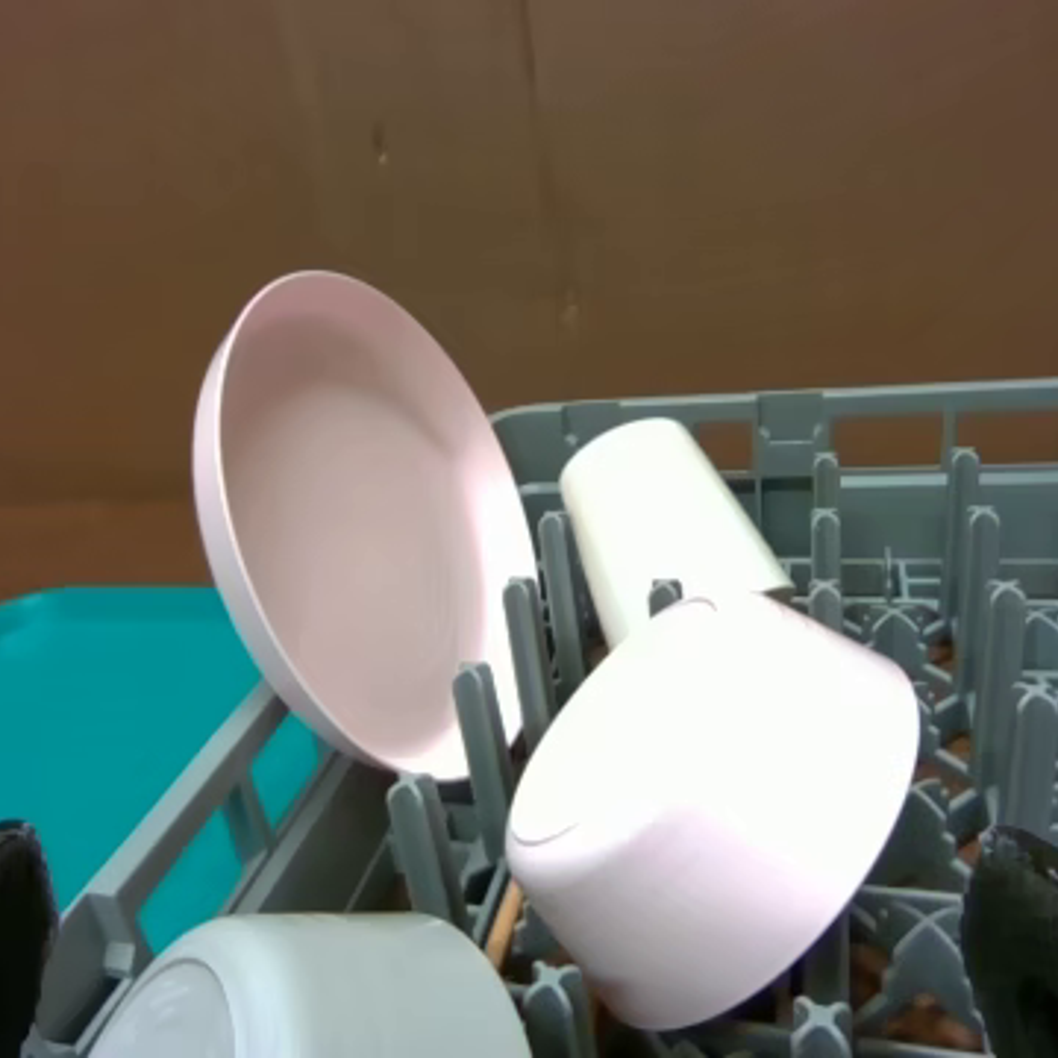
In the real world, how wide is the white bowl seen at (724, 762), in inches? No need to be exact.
around 4 in

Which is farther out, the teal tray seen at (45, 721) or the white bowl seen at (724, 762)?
the teal tray

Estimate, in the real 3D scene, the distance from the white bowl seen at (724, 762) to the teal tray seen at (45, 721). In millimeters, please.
around 393 mm

